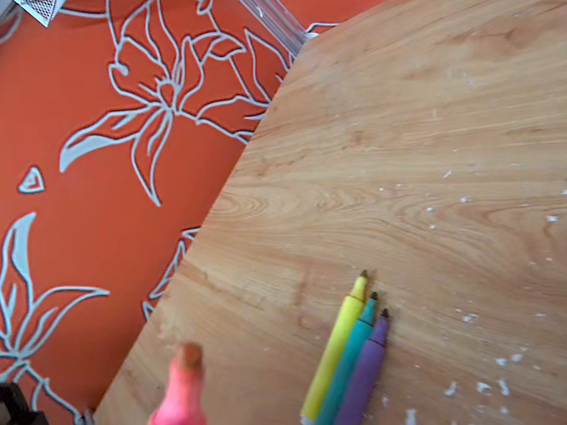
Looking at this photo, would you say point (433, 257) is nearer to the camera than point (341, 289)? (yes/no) Yes.
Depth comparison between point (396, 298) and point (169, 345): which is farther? Point (169, 345).
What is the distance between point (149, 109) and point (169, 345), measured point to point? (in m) 0.372 m.
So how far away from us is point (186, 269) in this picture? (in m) 0.645 m.
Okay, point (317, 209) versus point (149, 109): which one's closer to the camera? Point (317, 209).
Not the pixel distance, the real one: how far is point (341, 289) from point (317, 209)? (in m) 0.116 m.
